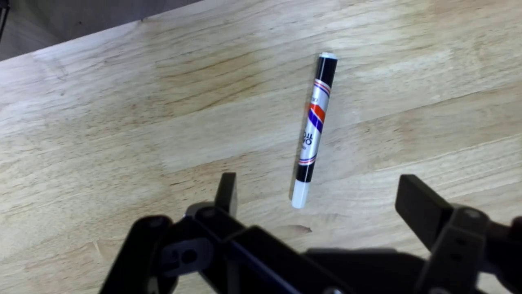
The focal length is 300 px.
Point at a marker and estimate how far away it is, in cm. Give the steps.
Position in the image: (327, 65)
Opposite edges: (296, 208), (329, 53)
Apparent span = √((329 - 296)² + (208 - 53)²) = 158 px
Physical span ≈ 14.7 cm
Distance = focal length × physical span / apparent span = 300 × 14.7 / 158 = 27.9 cm
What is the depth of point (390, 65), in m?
0.269
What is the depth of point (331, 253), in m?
0.097
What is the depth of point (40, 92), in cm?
27.3
